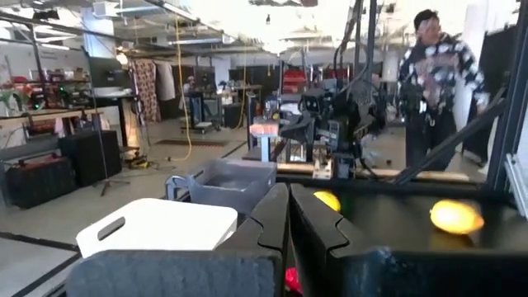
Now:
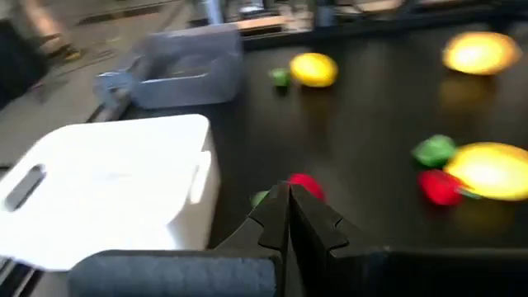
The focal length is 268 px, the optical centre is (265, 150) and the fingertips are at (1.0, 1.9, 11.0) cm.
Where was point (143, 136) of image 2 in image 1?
[193, 215]
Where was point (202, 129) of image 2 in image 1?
[232, 217]
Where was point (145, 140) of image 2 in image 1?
[193, 218]
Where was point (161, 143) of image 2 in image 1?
[202, 222]
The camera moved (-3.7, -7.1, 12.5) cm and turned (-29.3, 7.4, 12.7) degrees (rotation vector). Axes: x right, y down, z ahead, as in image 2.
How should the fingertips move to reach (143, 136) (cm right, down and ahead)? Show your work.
Same point in image 1: (193, 215)
Lens distortion: small
With the camera's turn undone = (193, 215) rotated by (29.3, -7.4, -12.7) degrees = (156, 95)
Shift in y = 95 - 136 = -41 px
Pixels from centre = 95 - 150 = -55 px
Depth = (focal length × move down - pixels from centre × move ahead) / shift = (268 × (-7.1) - (-55) × 12.5) / (-41) = (-1902.8 - (-687.5)) / (-41) = -1215.3 / (-41) = 29.6 cm
Right of the camera ≈ -13.6 cm
Down from the camera ≈ -1.6 cm
Offset = (right, down, depth) - fingertips = (-13.6, -1.6, 29.6) - (1.0, 1.9, 11.0) = (-14.6, -3.5, 18.6) cm
Between the fingers? no
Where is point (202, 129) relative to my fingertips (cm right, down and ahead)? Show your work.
Same point in image 1: (232, 217)
Lens distortion: small
With the camera's turn undone = (232, 217) rotated by (29.3, -7.4, -12.7) degrees = (196, 88)
Shift in y = 88 - 129 = -41 px
Pixels from centre = 88 - 150 = -62 px
Depth = (focal length × move down - pixels from centre × move ahead) / shift = (268 × (-7.1) - (-62) × 12.5) / (-41) = (-1902.8 - (-775)) / (-41) = -1127.8 / (-41) = 27.5 cm
Right of the camera = (x - centre x) × depth / focal length = (202 - 265) × 27.5 / 268 = -6.5 cm
Down from the camera = (y - centre y) × depth / focal length = (129 - 150) × 27.5 / 268 = -2.2 cm
Offset = (right, down, depth) - fingertips = (-6.5, -2.2, 27.5) - (1.0, 1.9, 11.0) = (-7.5, -4.1, 16.5) cm
Between the fingers? no
